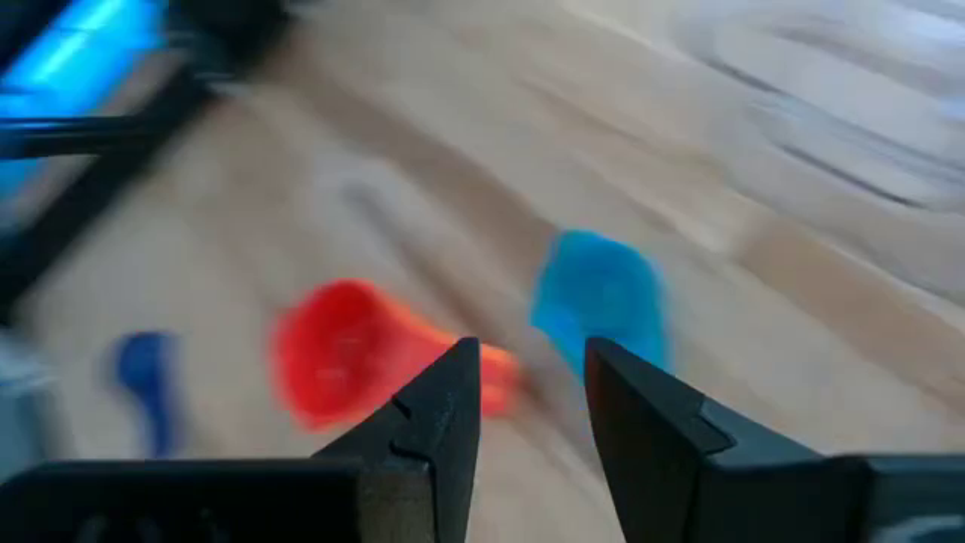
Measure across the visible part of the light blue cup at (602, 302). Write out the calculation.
Actual size ≈ 6.5 cm
Endpoints: (533, 308), (660, 297)
Size in pixels = √((660 - 533)² + (308 - 297)²) = 127 px
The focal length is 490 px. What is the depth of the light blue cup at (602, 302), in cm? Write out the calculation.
Distance from the camera = focal length × actual size / size in pixels = 490 × 6.5 / 127 = 25.1 cm
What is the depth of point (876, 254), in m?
0.241
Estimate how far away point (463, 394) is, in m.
0.078
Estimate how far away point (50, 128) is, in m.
0.434
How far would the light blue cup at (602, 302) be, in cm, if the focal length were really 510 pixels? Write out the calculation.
Distance from the camera = focal length × actual size / size in pixels = 510 × 6.5 / 127 = 26.1 cm
